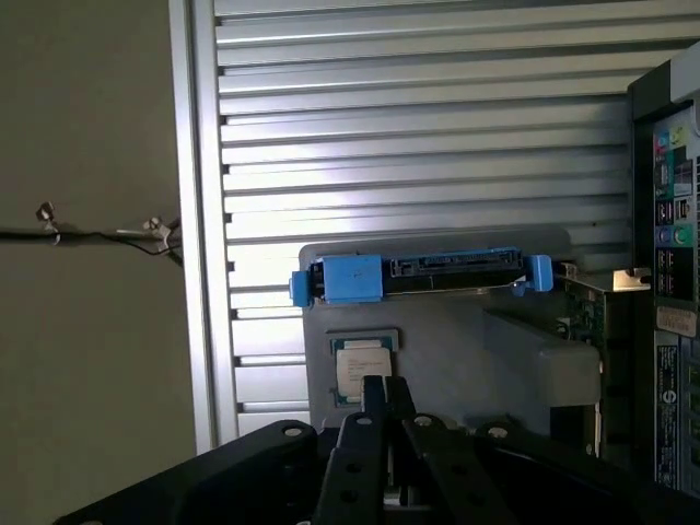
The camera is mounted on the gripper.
> At what distance from the camera does the point at (x=92, y=80) appear?
Options: 62 cm | 111 cm | 35 cm | 20 cm
111 cm
> At what distance from the camera does the point at (x=55, y=478) appear?
Options: 174 cm | 80 cm | 257 cm | 118 cm
118 cm
> At what distance from the camera does the point at (x=174, y=265) appear?
Options: 112 cm | 210 cm
112 cm
> At what distance from the camera does the point at (x=305, y=190) appear?
Options: 166 cm | 35 cm | 364 cm | 76 cm
35 cm
> At what distance from the camera does the point at (x=196, y=211) appear?
Options: 51 cm | 34 cm
34 cm
